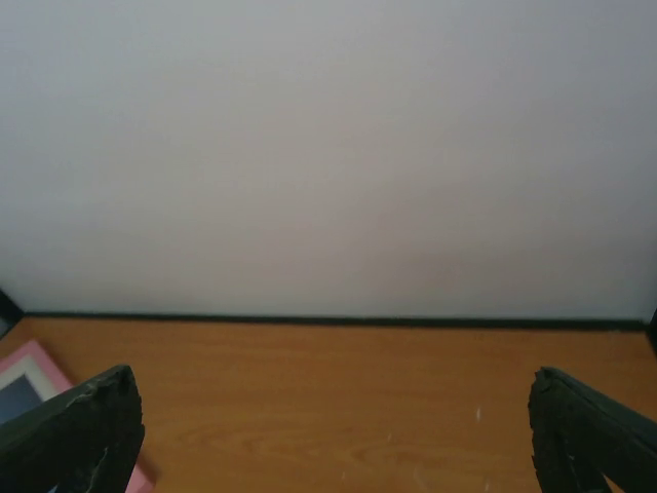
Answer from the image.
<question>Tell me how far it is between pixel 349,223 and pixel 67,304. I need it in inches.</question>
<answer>25.4 in</answer>
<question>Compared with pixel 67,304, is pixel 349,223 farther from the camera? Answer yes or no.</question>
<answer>no</answer>
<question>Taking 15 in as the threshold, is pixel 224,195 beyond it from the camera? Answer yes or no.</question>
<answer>yes</answer>
